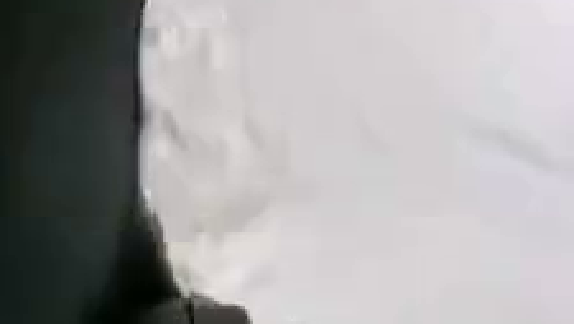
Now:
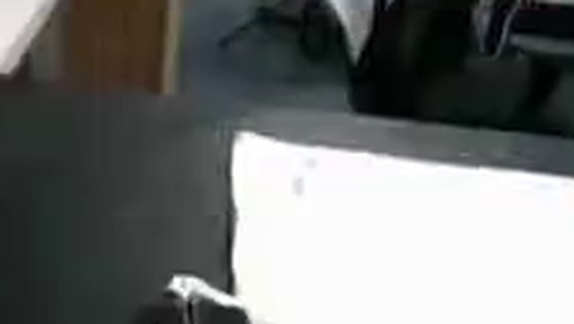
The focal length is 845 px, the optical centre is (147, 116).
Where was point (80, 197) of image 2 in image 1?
out of view
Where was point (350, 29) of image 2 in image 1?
out of view
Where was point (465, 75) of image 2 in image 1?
out of view
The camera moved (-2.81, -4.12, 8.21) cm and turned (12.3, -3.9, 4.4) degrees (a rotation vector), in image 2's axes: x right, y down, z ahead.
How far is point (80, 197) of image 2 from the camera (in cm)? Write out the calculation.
Same point in image 1: out of view, so can't triangulate
Depth ≈ 44.9 cm
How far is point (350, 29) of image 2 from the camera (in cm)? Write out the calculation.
Same point in image 1: out of view, so can't triangulate
Depth ≈ 339.8 cm
